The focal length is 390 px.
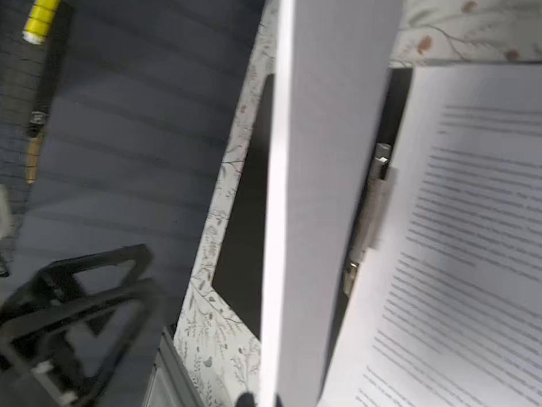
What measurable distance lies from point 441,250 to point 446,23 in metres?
0.18

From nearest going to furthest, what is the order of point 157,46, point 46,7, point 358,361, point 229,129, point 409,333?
point 409,333, point 358,361, point 46,7, point 157,46, point 229,129

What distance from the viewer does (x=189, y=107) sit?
25.09 inches

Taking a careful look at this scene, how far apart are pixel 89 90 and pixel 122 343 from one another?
0.45 m

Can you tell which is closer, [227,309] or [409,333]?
[409,333]

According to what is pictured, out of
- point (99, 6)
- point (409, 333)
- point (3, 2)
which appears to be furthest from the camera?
point (99, 6)

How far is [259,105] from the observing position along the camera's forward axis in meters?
0.56

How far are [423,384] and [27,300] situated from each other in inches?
11.08

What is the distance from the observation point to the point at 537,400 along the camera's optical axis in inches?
9.13

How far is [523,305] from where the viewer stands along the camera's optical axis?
24.6 cm

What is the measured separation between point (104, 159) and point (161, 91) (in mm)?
135

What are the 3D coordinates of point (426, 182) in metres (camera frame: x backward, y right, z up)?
(-0.312, 0.123, 0.016)

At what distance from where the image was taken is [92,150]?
1.900ft

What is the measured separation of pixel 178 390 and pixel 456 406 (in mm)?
473

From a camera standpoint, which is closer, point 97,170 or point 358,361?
point 358,361

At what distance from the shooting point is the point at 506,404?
0.802 ft

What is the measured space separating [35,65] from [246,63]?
14.00 inches

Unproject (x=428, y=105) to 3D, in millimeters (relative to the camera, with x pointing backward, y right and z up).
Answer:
(-322, 129, 76)

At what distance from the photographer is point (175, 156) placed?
64.6 centimetres

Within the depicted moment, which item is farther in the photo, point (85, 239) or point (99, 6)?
point (85, 239)

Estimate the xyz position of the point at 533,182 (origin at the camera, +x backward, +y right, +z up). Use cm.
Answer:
(-25.2, 16.8, 1.3)

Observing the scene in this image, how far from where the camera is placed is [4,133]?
0.50 meters

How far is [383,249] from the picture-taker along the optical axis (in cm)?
33.5
